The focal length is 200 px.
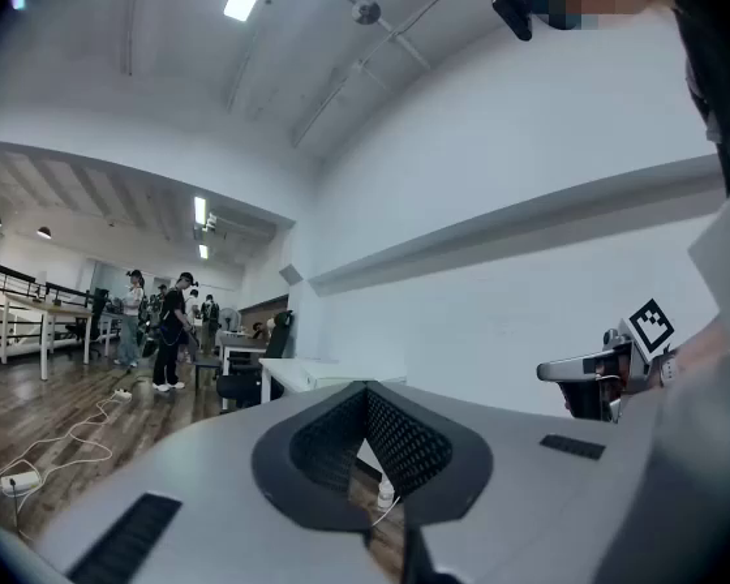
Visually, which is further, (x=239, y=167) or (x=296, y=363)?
(x=239, y=167)

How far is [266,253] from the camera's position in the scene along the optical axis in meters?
3.88

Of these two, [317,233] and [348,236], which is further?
[317,233]

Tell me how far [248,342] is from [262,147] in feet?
8.13

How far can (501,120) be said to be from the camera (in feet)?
2.22

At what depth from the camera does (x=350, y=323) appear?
5.156 feet

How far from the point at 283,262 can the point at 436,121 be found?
190.3 cm

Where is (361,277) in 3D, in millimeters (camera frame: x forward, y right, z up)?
(1549, -26, 118)

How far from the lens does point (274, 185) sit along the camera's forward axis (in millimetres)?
1879

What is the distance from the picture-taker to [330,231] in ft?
5.73

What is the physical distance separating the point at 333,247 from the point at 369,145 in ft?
3.28

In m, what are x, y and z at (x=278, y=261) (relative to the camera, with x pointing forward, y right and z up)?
(3.058, -1.424, 0.497)

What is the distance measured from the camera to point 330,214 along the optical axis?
182.1cm

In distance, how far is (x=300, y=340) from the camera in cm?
183.2

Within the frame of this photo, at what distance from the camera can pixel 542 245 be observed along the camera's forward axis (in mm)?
670

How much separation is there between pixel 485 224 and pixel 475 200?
0.13 metres

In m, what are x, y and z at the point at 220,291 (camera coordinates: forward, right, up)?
(5.422, -4.544, -0.016)

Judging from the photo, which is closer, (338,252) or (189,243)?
(338,252)

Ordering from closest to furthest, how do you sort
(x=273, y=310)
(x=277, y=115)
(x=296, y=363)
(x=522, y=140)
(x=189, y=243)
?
(x=522, y=140) → (x=296, y=363) → (x=277, y=115) → (x=273, y=310) → (x=189, y=243)

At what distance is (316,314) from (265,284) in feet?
6.77

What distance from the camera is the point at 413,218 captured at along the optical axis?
1034mm

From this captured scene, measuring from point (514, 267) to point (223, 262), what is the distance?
23.461 ft

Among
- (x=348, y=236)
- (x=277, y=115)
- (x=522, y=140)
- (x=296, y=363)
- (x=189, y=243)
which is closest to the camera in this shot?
(x=522, y=140)
